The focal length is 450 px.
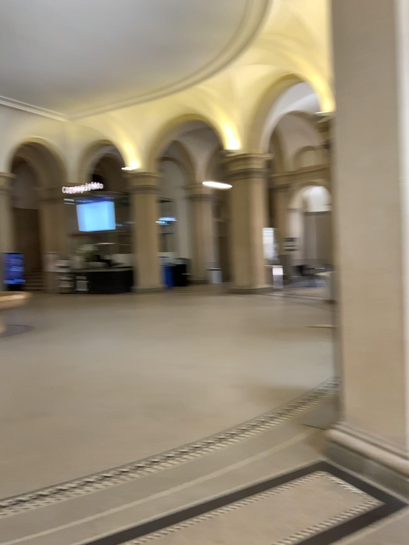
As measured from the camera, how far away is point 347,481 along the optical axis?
2900mm

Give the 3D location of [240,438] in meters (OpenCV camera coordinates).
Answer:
(0.28, 1.33, 3.62)

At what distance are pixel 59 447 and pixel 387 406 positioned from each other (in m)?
2.49

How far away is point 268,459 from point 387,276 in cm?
153

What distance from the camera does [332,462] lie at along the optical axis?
3.15 m

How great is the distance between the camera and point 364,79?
2.86 m

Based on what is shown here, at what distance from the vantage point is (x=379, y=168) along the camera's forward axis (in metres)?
2.81

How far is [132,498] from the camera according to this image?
9.30 feet

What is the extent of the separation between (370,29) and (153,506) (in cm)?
318

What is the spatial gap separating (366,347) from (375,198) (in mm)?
965

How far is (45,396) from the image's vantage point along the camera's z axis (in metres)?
4.89

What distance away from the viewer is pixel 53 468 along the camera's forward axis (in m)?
3.27

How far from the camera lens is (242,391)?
15.6ft

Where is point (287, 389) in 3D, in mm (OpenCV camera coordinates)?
(862, 1244, 4766)

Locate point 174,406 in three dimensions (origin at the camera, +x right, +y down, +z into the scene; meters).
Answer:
(-0.30, 1.33, 4.44)

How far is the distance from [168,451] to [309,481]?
3.57ft

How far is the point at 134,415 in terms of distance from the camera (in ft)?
14.0
